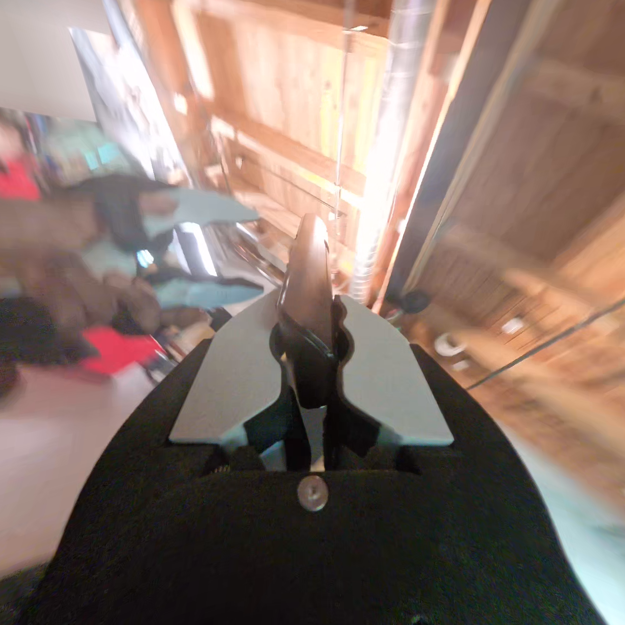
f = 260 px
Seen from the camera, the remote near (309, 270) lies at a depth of 11.3 cm.
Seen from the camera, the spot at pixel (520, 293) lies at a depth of 269.4 cm.
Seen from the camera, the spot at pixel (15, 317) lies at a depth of 14.1 cm.
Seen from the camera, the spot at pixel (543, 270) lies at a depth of 232.1 cm.
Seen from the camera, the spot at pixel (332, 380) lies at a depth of 10.4 cm.
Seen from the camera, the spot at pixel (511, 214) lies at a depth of 228.6 cm.
